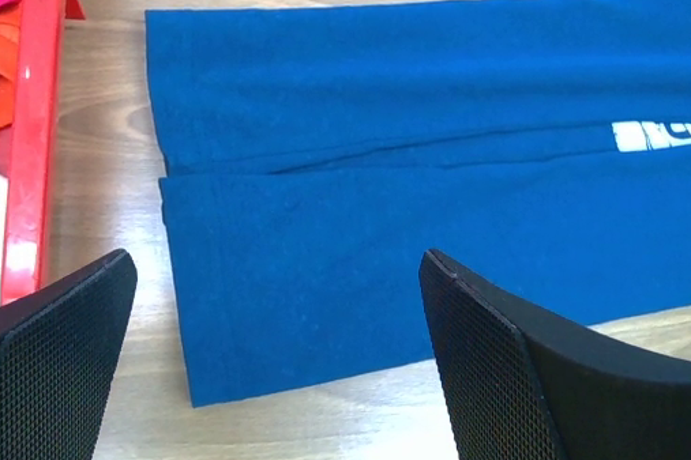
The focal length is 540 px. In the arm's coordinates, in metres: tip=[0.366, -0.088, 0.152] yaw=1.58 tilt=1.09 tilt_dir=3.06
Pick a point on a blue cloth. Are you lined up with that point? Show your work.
Blue cloth: at (340, 142)
Spot straight below the gripper: (241, 284)
Gap right in the picture ≈ 0.054 m
Gap up in the picture ≈ 0.079 m
Picture right, in the arm's axes = (cos(yaw), sin(yaw)) = (cos(1.58), sin(1.58)) = (-0.009, 1.000)
Picture up, in the arm's axes = (-sin(yaw), cos(yaw)) = (-1.000, -0.009)
Move = gap right × picture right + gap up × picture up = 0.054 × (-0.009, 1.000) + 0.079 × (-1.000, -0.009) = (-0.079, 0.053) m
New position = tip + move = (0.366, -0.088) + (-0.079, 0.053) = (0.287, -0.035) m
Distance to move = √((-0.079)² + 0.053²) = 0.095 m
Lined up (within 0.02 m)? 0.095 ≥ 0.02, so no
